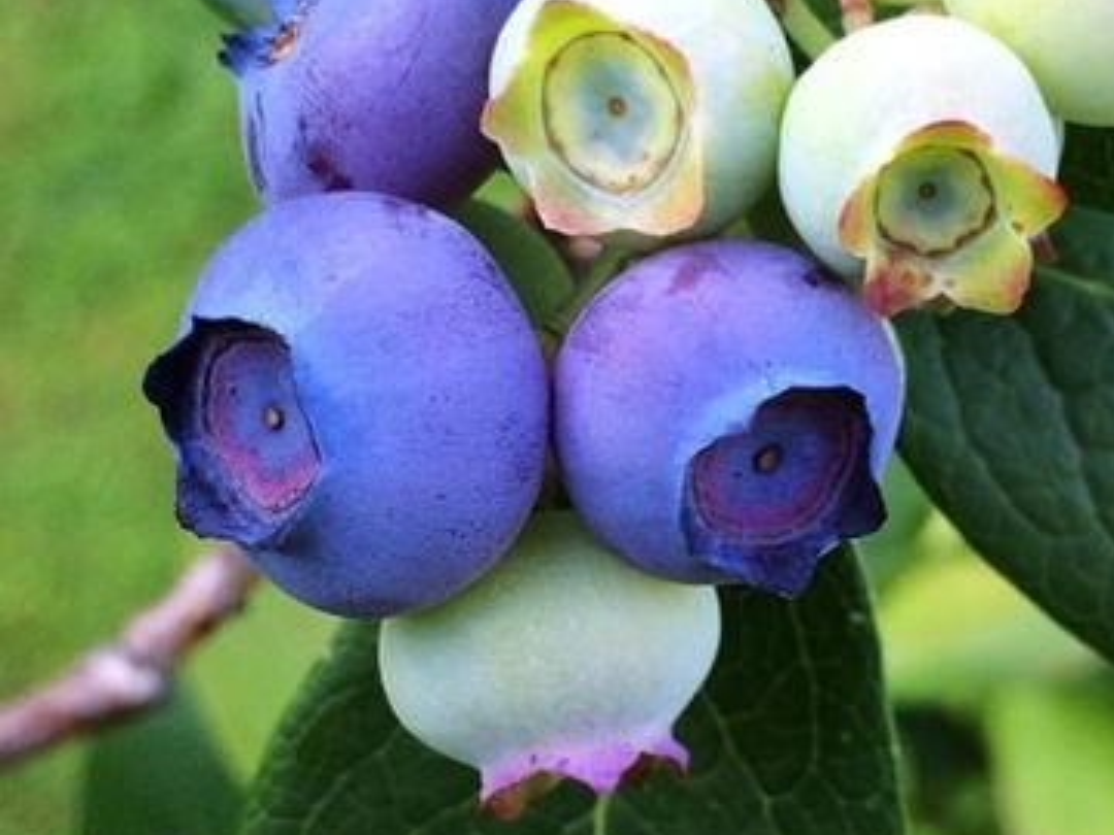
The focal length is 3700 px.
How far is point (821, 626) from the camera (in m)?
0.175
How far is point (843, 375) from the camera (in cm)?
13.2
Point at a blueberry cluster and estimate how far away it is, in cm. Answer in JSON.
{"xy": [666, 180], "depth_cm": 13.4}
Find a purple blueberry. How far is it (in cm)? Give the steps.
Position in the image: (354, 403)
Edges: (292, 202), (419, 607)
Size in pixels = sqrt((419 - 292)^2 + (607 - 202)^2) = 424 px
True size ≈ 1.5 cm
Distance from the camera = focal length * true size / size in pixels = 3700 * 1.5 / 424 = 13.1 cm
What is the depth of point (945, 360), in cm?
17.7
